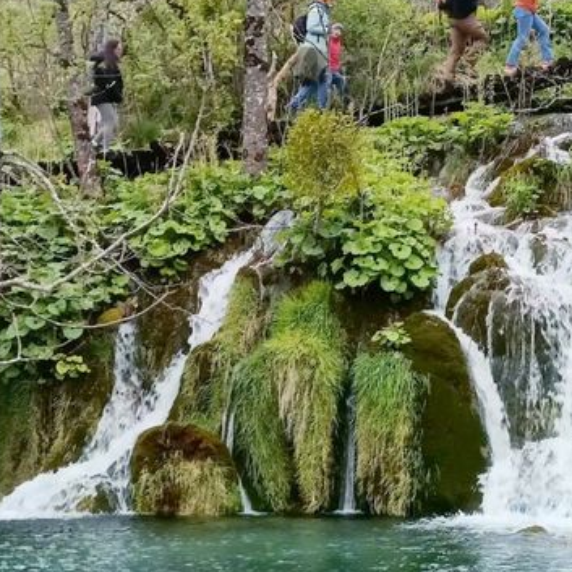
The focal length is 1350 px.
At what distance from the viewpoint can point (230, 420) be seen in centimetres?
1266

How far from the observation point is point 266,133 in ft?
51.2

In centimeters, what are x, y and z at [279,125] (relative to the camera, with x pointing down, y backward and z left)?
(-204, -1717, 8)

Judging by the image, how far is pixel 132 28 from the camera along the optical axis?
1817 cm

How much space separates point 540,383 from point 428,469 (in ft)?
4.43

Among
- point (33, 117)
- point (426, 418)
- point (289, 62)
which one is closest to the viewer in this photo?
point (426, 418)

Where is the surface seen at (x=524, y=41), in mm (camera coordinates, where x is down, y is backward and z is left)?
(-3037, -16506, -2953)

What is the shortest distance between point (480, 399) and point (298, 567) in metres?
3.31

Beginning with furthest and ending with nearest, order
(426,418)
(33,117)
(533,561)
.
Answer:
(33,117) > (426,418) > (533,561)

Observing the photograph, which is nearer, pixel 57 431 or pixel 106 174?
pixel 57 431

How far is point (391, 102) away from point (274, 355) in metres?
6.45

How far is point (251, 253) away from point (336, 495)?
3.05 meters

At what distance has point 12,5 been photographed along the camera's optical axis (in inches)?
599

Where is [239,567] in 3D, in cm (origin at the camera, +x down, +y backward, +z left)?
(203, -983, 33)

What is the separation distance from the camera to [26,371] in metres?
13.7

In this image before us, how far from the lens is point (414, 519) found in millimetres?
11800

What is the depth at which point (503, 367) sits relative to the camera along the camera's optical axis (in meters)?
12.6

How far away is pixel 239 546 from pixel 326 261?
374 centimetres

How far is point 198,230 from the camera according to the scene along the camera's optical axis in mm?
14410

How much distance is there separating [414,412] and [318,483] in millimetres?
1076

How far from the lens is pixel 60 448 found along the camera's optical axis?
525 inches

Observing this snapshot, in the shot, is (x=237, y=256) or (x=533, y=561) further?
(x=237, y=256)

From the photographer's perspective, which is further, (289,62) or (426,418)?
(289,62)
